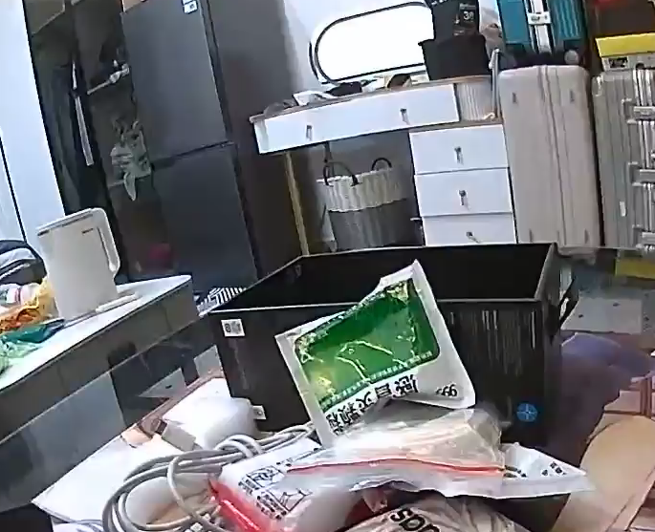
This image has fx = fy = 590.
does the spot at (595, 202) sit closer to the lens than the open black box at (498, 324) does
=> Nope
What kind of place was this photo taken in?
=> It looks like a cluttered room in a home, with a fridge, a dressing table and suitcases.
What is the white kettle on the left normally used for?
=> Boiling water
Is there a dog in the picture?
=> No, there isn't.
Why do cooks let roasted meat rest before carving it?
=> Resting helps the meat hold on to its juices when it's cut.
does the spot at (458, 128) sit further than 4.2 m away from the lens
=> Nope
